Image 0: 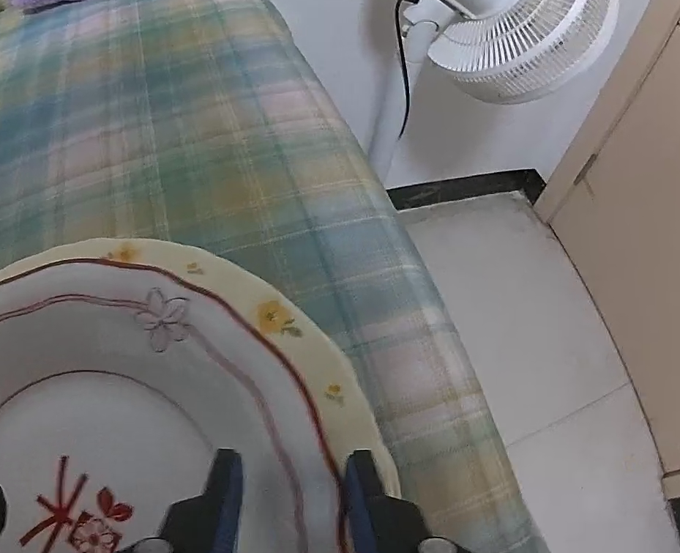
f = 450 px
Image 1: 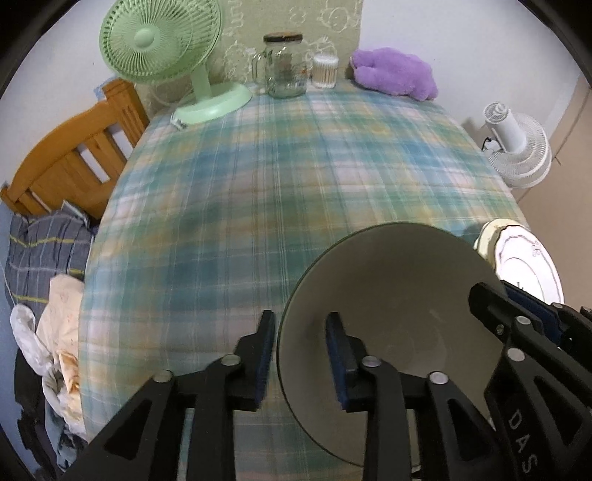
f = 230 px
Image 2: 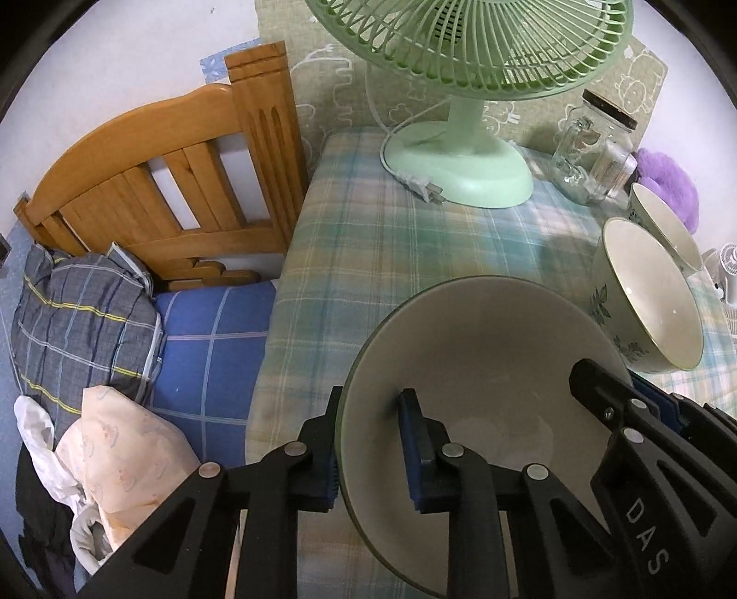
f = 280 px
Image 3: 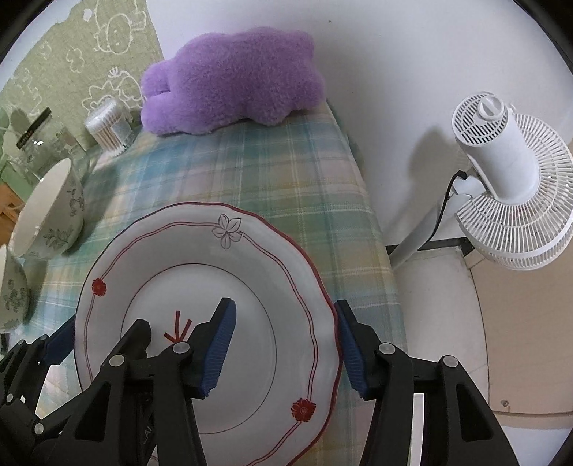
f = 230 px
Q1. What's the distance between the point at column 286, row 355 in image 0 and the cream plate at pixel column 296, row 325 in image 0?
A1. 0.5 inches

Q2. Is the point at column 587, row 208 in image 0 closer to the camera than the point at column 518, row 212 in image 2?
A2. no

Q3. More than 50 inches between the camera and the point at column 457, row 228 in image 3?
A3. no

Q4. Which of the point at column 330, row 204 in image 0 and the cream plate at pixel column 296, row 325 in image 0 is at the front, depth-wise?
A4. the cream plate at pixel column 296, row 325 in image 0

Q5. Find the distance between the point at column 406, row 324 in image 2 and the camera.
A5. 4.2 inches

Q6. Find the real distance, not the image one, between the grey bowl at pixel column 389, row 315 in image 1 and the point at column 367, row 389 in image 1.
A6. 2.6 inches

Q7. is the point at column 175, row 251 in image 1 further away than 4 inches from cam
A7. yes

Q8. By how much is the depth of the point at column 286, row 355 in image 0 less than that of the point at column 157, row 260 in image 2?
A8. 16.0 inches

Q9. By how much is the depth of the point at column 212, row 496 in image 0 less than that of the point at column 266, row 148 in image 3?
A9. 5.1 inches

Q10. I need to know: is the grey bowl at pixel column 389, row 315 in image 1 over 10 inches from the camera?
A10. no

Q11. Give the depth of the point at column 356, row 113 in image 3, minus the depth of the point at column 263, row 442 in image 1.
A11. 7.4 inches

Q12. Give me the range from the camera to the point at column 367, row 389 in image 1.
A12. 2.6 inches

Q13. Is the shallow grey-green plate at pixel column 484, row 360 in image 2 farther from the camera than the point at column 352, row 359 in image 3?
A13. yes

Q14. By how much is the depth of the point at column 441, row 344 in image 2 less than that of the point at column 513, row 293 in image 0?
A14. 38.0 inches

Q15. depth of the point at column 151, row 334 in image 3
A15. 4.5 inches

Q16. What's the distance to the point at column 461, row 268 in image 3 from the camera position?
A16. 33.6 inches

